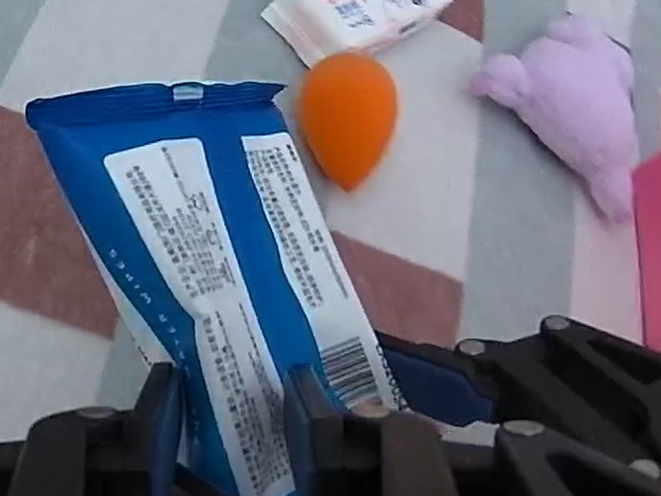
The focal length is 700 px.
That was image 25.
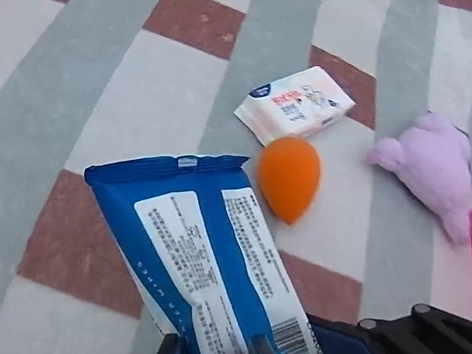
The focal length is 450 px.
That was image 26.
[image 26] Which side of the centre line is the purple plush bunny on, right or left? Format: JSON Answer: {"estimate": "right"}
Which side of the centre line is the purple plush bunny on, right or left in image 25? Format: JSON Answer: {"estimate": "right"}
